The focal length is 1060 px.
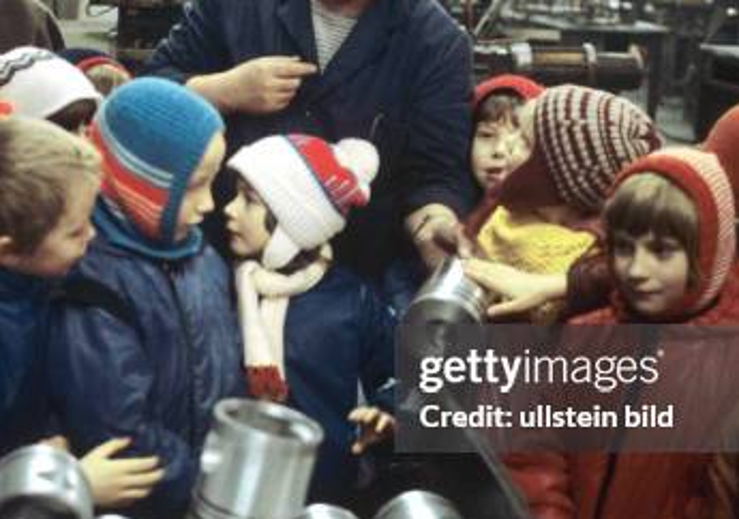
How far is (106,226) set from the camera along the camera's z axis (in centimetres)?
126

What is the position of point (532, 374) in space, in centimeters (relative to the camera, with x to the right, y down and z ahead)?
(20, 14, 133)

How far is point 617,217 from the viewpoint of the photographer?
1287 mm

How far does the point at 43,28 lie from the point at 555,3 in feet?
20.1

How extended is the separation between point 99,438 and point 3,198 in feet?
0.99

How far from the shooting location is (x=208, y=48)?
5.85 ft

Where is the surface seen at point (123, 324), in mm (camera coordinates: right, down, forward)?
(-289, 77, 1224)

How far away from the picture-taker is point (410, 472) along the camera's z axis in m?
1.49

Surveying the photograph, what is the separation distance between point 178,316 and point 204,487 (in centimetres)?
29

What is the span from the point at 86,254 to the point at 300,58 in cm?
59

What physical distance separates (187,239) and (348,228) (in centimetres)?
44

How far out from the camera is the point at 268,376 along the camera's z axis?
1.39 metres

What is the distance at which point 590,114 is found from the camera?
1.47 metres

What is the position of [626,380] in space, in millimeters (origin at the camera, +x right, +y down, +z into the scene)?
(305, 144, 1301)

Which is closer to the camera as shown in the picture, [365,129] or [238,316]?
[238,316]

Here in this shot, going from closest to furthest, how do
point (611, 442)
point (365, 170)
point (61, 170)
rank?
1. point (61, 170)
2. point (611, 442)
3. point (365, 170)

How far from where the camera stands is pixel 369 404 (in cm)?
157

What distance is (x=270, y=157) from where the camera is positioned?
140 cm

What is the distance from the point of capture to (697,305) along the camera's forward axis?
1.31 m

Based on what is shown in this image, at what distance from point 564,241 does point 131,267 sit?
1.98 feet

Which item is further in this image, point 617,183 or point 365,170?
point 365,170

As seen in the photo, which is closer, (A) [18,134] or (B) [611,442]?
(A) [18,134]

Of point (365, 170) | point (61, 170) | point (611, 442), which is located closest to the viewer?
point (61, 170)
